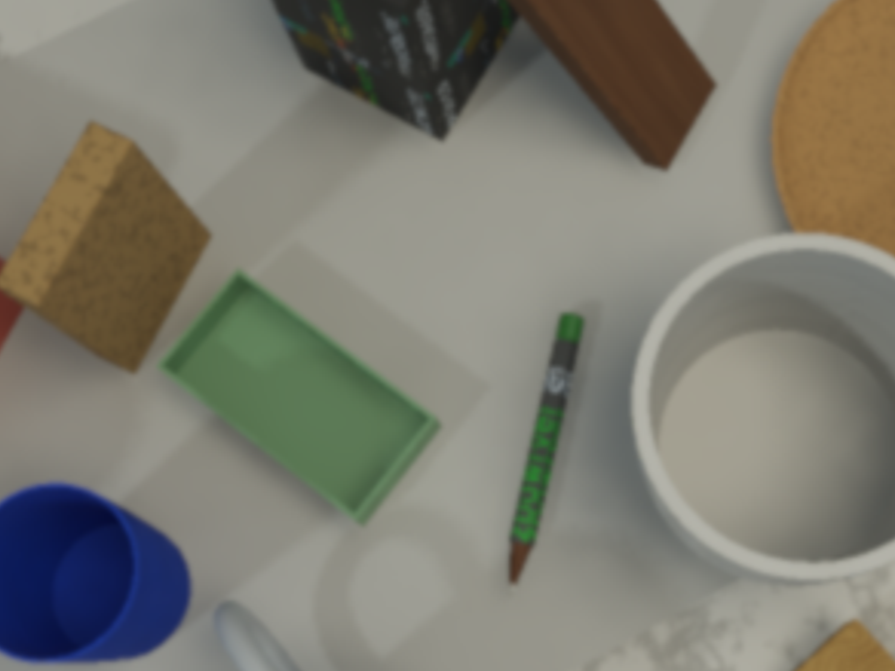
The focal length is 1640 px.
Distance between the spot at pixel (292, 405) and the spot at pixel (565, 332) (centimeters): 10.5 cm
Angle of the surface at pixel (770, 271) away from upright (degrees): 2 degrees
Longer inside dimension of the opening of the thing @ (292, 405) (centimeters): 9.0 cm
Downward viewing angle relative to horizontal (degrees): 76 degrees
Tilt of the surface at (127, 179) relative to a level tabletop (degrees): 89 degrees
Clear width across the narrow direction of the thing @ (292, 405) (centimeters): 4.3 cm
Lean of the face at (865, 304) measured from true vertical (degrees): 3 degrees
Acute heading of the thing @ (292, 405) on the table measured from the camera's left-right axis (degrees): 38 degrees
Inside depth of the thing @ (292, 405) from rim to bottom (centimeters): 1.8 cm
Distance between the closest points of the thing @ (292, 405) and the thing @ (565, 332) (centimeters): 3.4 cm
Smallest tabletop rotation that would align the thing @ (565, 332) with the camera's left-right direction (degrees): 77 degrees
